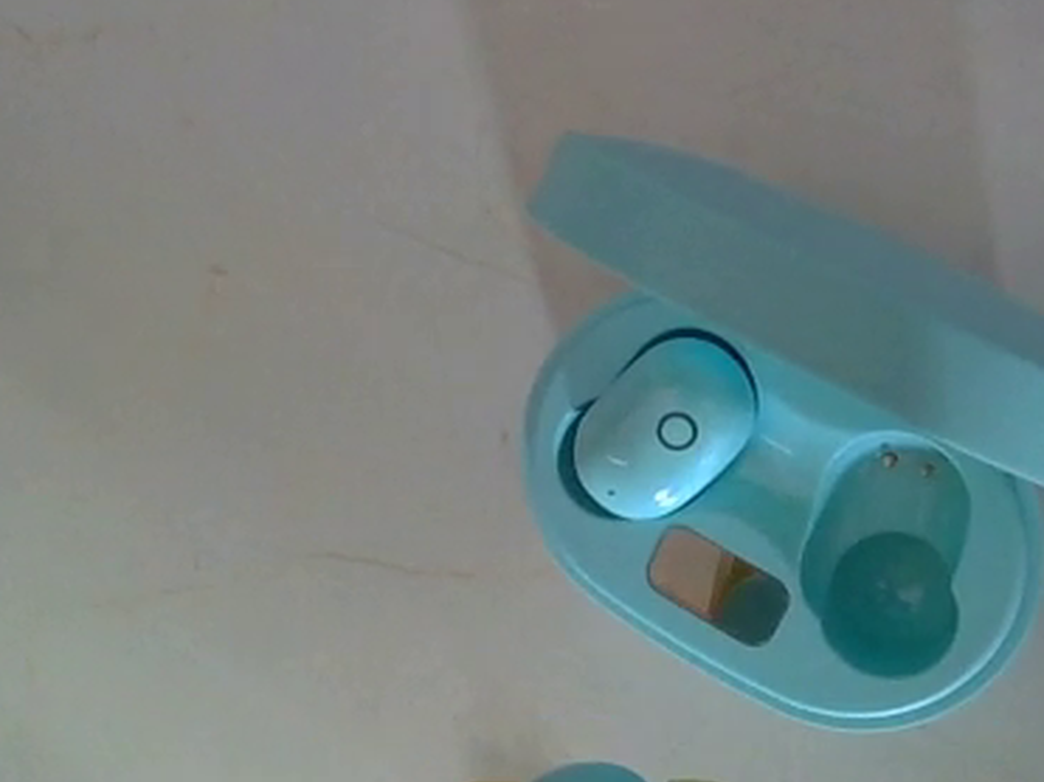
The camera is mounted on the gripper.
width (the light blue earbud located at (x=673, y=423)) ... 15mm
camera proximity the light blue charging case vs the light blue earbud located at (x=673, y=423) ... the light blue charging case
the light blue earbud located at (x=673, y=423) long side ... 21mm
